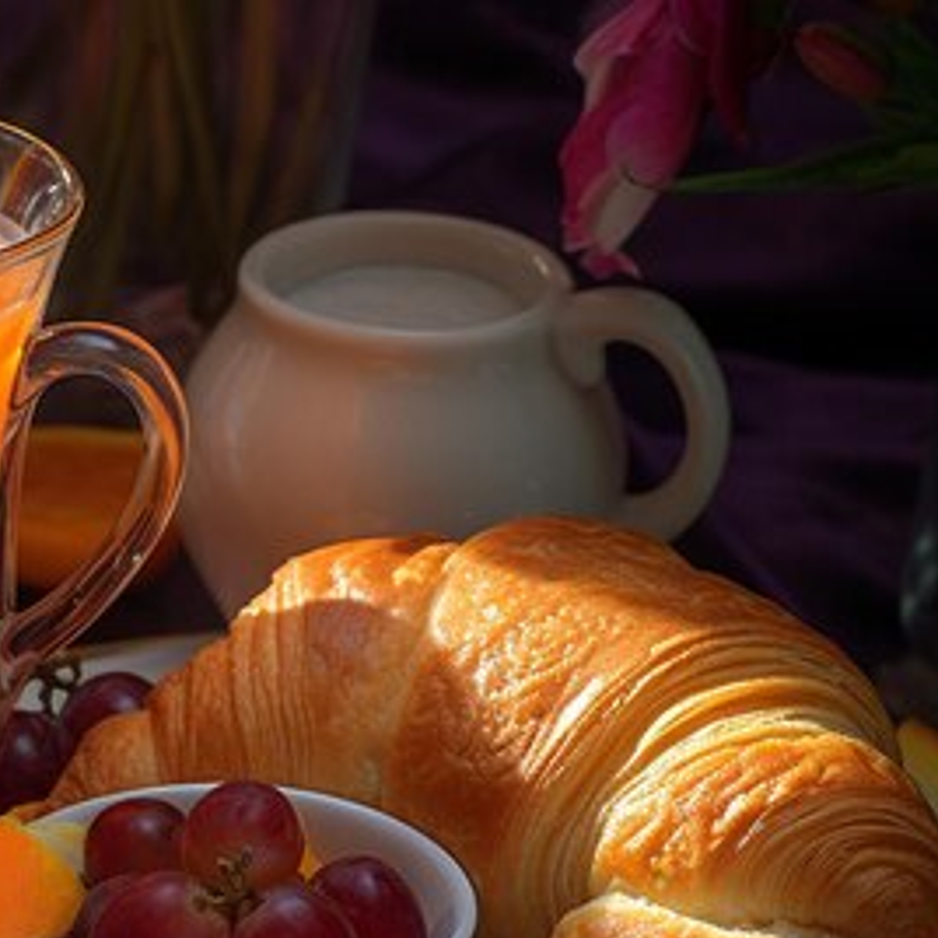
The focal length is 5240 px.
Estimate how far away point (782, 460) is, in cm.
104.4
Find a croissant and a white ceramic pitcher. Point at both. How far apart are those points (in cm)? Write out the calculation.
Croissant: at (593, 806), depth ≈ 82.9 cm
White ceramic pitcher: at (425, 393), depth ≈ 93.0 cm
Difference in the image plane ≈ 7.4 cm
Depth difference = 93.0 - 82.9 = 10.1 cm
Straight-line distance = √(difference in the image plane² + depth difference²) = √(7.4² + 10.1²) = 12.5 cm
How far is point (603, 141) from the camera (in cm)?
88.7
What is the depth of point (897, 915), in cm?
80.0
